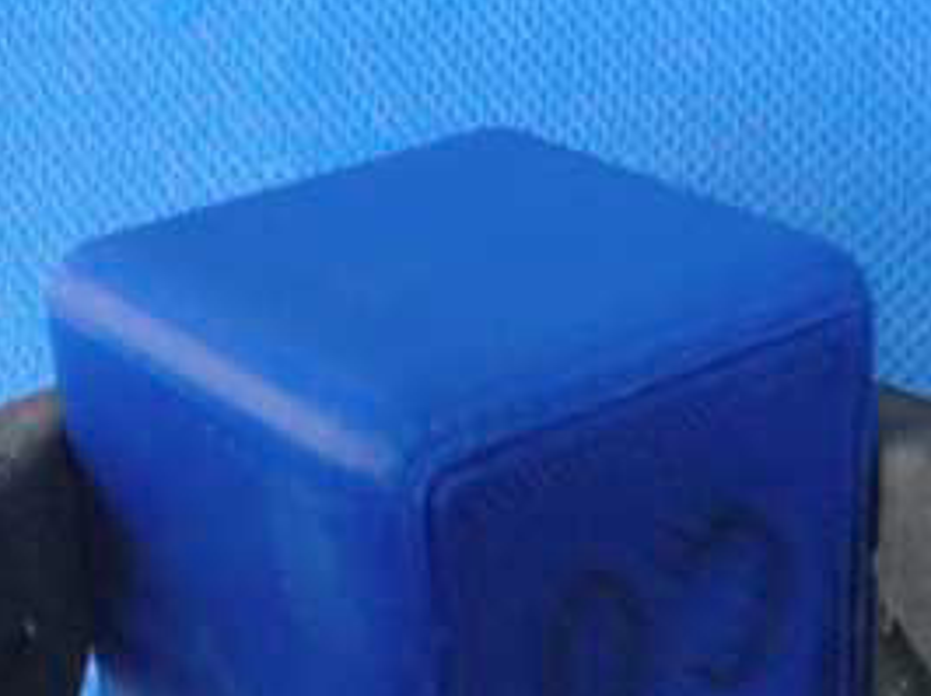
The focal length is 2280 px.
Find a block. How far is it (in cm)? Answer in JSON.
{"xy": [386, 354], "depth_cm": 12.6}
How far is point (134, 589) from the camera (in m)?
0.141
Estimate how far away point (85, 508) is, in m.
0.144
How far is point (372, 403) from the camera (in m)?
0.121
